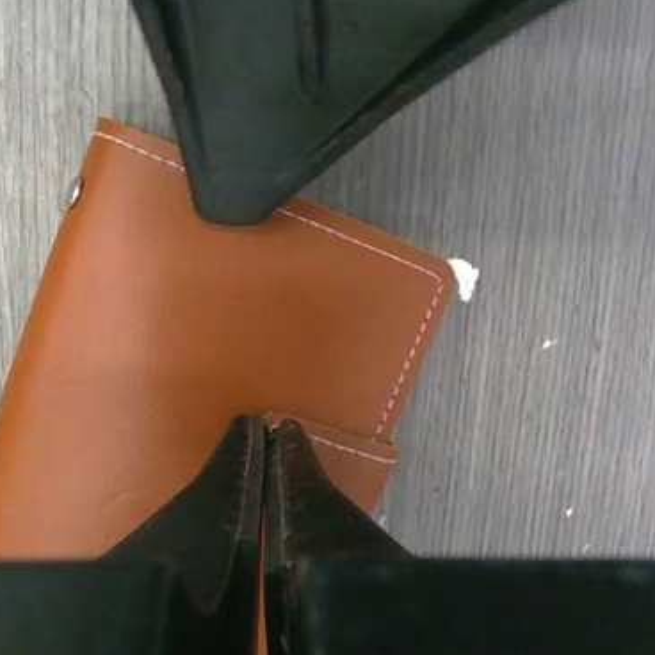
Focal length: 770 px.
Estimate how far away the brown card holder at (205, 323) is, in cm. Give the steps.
True span ≈ 7.8 cm
Edge pixels: (23, 336), (391, 463)
Apparent span = √((391 − 23)² + (463 − 336)²) = 389 px
Distance = focal length × true span / apparent span = 770 × 7.8 / 389 = 15.4 cm
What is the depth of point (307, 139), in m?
0.127
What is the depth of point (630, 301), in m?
0.184
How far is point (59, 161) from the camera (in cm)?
15.8
